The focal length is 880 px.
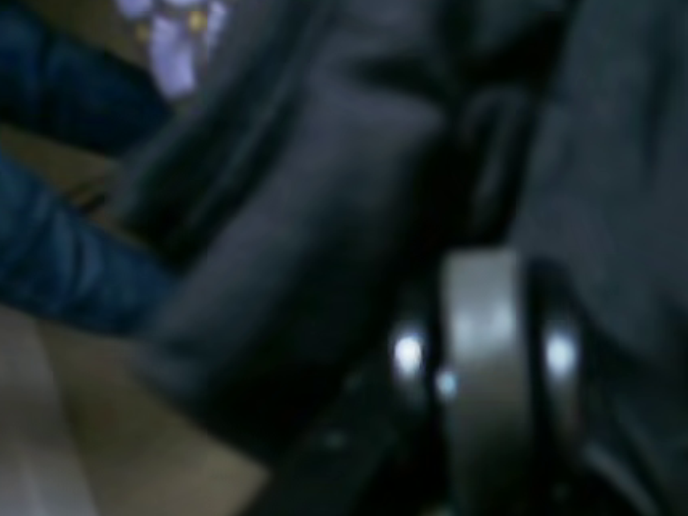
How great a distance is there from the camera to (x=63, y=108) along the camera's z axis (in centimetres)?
106.5

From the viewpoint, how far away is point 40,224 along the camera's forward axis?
898 mm

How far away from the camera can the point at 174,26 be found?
0.959ft

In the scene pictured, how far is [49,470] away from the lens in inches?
67.84

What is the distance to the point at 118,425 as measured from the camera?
5.678 ft

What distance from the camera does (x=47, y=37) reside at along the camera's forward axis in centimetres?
104.1

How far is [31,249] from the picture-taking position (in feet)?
2.92

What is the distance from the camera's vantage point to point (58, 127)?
3.549 feet
